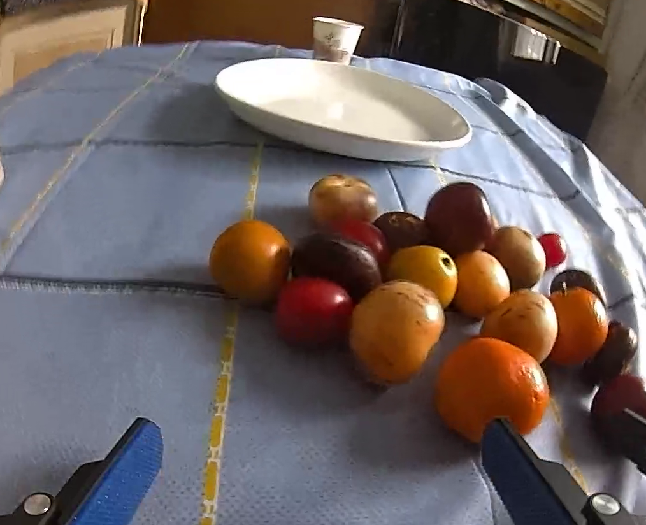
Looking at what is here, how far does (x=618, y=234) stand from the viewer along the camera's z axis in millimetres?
343

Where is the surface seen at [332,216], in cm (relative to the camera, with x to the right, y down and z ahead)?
(0.5, -2.6, 21.9)

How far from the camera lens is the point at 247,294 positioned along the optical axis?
0.565ft

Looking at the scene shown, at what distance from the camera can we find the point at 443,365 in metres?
0.146

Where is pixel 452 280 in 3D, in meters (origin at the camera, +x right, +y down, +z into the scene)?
(0.063, 0.008, 0.184)

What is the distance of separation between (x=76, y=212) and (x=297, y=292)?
0.548 feet

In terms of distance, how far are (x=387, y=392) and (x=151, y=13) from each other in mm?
1436

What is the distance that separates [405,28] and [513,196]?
110.3cm

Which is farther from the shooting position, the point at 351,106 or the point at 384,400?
the point at 351,106

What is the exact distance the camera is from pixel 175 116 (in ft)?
1.129

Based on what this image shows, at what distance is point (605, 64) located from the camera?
49.89 inches

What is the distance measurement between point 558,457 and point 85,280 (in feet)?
0.820

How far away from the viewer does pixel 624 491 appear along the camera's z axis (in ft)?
0.398

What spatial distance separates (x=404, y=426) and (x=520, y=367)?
0.171 feet

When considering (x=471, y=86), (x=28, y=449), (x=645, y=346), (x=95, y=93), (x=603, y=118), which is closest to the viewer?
(x=28, y=449)

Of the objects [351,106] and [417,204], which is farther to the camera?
[351,106]

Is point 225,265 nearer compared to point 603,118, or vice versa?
point 225,265

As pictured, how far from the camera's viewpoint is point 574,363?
0.174 metres

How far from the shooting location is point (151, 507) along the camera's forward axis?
0.337 feet

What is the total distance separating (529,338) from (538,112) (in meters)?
1.574

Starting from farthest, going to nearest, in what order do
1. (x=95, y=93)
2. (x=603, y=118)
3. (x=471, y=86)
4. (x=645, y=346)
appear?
1. (x=603, y=118)
2. (x=471, y=86)
3. (x=95, y=93)
4. (x=645, y=346)

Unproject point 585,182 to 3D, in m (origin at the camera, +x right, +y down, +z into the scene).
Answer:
(0.348, -0.119, 0.433)

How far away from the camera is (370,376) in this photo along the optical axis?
0.151 m
